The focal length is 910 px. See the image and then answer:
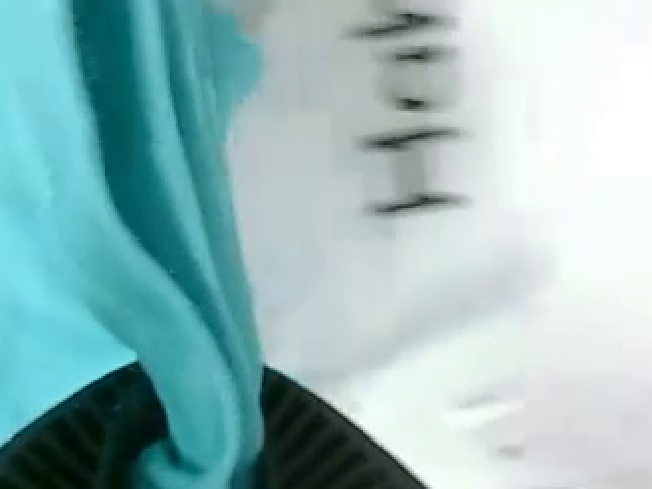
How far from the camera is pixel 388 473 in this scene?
0.109 m

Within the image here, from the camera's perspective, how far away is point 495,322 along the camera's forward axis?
0.209 meters

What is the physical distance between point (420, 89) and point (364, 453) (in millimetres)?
105

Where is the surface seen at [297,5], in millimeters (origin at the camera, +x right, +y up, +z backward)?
(-6, 51, -196)

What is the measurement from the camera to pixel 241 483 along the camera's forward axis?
0.380 feet

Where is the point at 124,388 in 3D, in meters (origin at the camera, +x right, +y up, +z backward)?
(-0.027, -0.020, -0.122)

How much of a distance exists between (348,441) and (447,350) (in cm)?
9.9

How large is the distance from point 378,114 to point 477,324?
52 mm

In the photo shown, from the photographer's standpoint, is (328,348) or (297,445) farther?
(328,348)

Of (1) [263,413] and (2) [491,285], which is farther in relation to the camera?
(2) [491,285]

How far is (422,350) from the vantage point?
0.211 metres

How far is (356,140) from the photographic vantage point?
0.202 m

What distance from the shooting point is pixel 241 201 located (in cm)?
20.5

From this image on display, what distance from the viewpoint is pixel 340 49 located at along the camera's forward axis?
0.198m

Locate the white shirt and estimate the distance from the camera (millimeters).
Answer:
(590, 172), 199 millimeters

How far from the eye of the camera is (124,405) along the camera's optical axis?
118mm

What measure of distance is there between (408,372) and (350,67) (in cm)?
7.0
